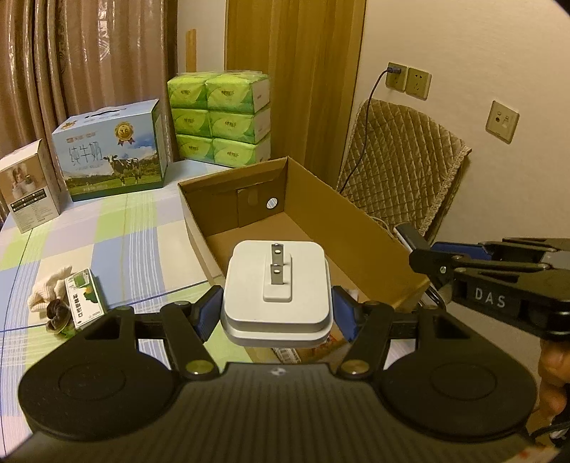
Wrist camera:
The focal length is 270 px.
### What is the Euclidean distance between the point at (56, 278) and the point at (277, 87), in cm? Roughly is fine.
75 cm

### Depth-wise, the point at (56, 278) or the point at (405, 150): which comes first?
the point at (56, 278)

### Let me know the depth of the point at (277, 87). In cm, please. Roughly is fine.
74 cm

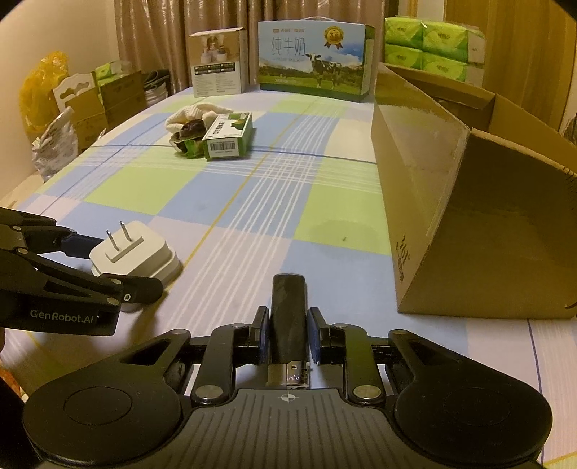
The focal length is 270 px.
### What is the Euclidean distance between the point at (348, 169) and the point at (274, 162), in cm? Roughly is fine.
9 cm

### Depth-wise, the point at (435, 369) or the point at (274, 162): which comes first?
the point at (435, 369)

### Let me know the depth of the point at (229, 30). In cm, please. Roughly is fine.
49 cm

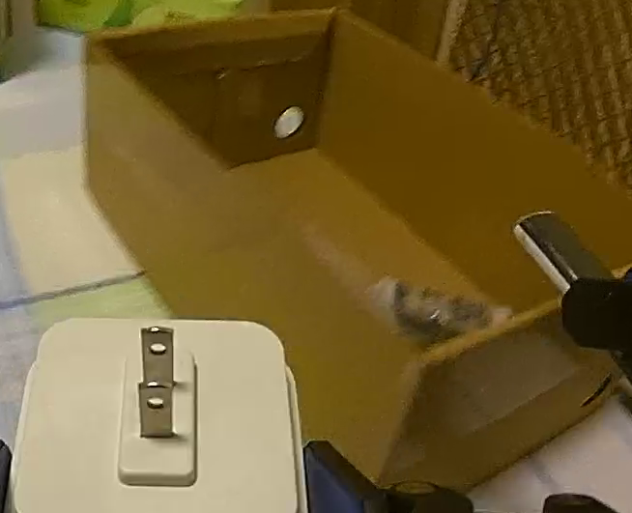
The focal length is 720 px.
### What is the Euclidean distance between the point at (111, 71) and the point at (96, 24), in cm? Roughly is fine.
39 cm

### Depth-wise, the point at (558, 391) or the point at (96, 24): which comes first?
the point at (558, 391)

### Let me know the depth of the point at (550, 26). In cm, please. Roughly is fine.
89 cm

